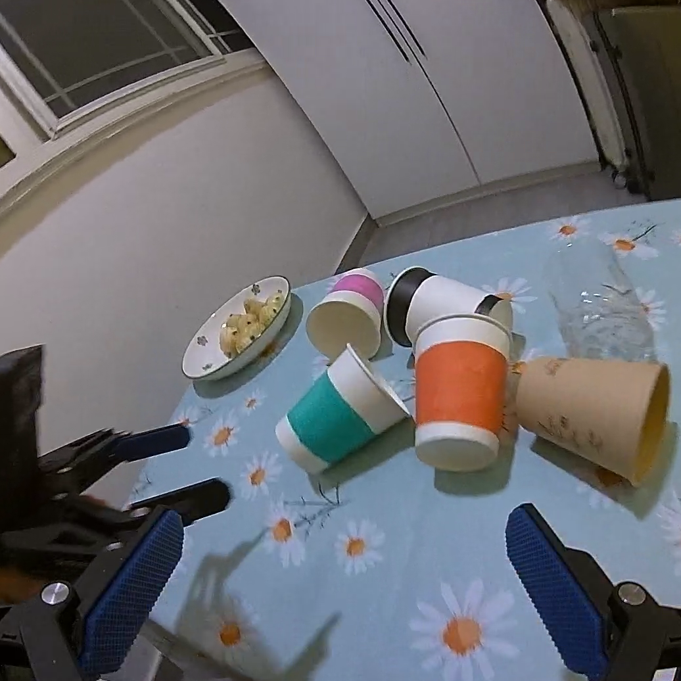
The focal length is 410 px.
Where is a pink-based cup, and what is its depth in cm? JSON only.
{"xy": [348, 317], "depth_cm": 37.8}
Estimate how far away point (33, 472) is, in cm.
17.0
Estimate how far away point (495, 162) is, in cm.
125.4
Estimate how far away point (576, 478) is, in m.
0.22
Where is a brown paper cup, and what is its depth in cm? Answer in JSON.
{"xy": [603, 411], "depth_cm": 17.8}
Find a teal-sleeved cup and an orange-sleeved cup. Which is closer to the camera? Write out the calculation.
Teal-sleeved cup: pixel (348, 405), depth ≈ 29.4 cm
Orange-sleeved cup: pixel (461, 352), depth ≈ 25.4 cm
Depths: 25.4 < 29.4
Closer: orange-sleeved cup
